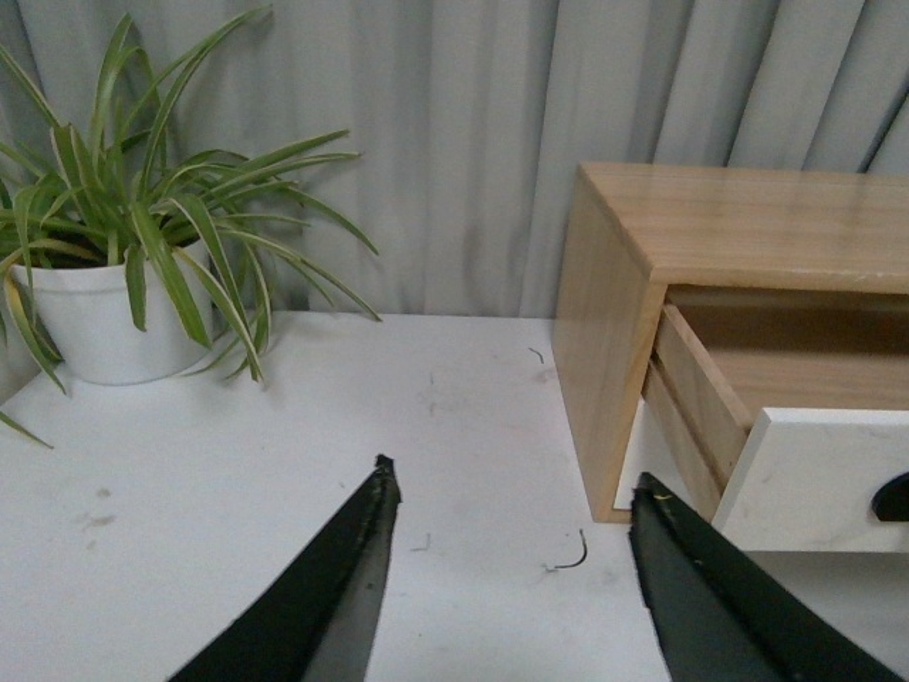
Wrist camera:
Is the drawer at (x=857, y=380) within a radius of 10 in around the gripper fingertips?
No
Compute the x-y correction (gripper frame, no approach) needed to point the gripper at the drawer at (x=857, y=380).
Right 10.5 in, then down 5.5 in
